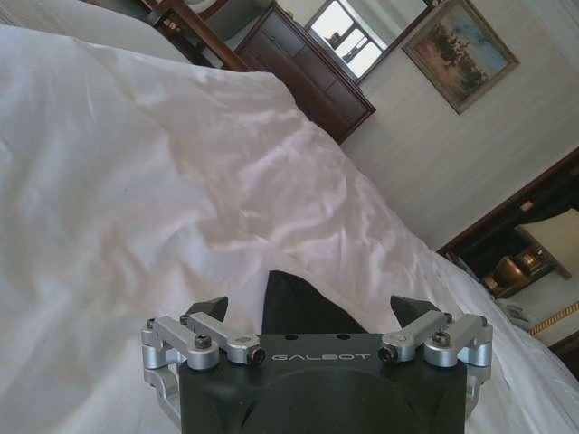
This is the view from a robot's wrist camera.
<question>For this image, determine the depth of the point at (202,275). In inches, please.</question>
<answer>12.8 in</answer>
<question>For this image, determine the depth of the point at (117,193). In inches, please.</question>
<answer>11.9 in</answer>
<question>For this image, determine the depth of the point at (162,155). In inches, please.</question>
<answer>15.0 in</answer>
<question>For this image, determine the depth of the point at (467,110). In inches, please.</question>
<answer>127.4 in</answer>
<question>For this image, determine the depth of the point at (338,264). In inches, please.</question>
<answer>22.7 in</answer>
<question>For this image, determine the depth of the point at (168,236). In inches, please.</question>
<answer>12.6 in</answer>
